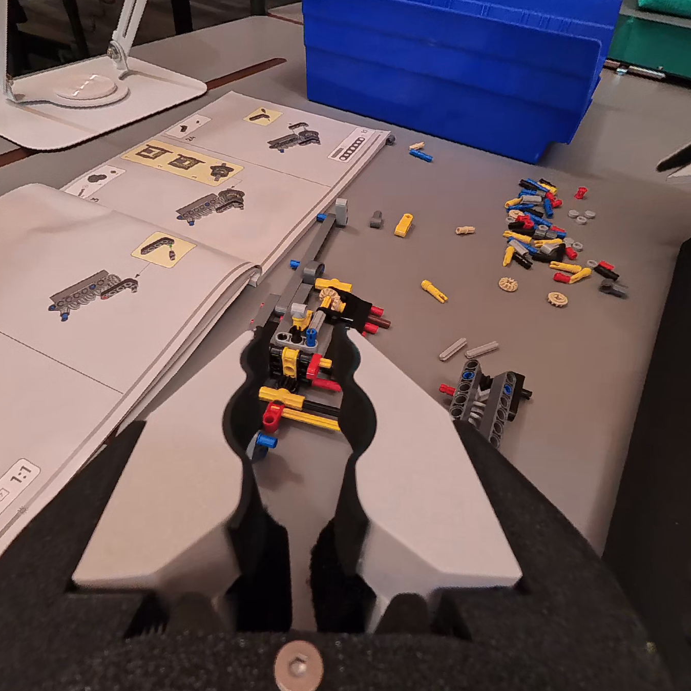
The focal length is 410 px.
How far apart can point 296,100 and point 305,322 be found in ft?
1.22

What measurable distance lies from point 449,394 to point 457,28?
1.129ft

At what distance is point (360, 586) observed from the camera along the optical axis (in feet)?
0.53

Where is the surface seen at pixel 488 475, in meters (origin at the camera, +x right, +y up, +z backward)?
(0.028, -0.026, -0.083)

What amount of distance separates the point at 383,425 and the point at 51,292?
0.24 m

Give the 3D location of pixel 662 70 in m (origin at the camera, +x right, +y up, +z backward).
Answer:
(0.450, 0.388, -0.681)

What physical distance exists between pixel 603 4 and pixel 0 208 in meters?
0.63

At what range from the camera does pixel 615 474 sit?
218mm

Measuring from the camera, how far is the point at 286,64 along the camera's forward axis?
0.58 m

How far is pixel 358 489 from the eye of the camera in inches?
3.02

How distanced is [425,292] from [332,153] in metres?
0.20

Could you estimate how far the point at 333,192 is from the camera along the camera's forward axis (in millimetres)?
365

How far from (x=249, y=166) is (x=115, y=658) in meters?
0.39

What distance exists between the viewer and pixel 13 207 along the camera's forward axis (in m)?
0.28

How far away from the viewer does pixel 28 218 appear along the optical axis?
0.28m

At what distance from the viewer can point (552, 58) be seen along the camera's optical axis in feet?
1.27

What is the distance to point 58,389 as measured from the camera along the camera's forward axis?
19.7cm

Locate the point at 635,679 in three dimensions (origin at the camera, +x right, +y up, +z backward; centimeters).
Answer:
(3.7, -4.3, -5.3)
